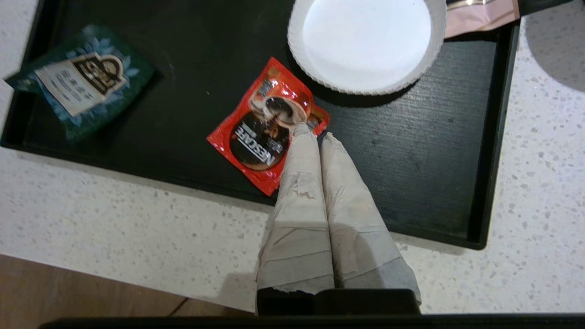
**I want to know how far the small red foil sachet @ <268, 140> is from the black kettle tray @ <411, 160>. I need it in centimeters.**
Just about 9.8 centimeters.

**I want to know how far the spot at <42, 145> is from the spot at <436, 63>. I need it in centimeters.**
Just about 30.9 centimeters.

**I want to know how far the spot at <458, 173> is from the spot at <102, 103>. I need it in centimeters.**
Just about 26.0 centimeters.

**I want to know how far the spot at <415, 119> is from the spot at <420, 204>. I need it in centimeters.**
Just about 5.7 centimeters.

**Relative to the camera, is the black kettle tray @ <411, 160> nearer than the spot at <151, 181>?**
yes

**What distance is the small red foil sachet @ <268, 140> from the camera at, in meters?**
That's 0.206 meters.

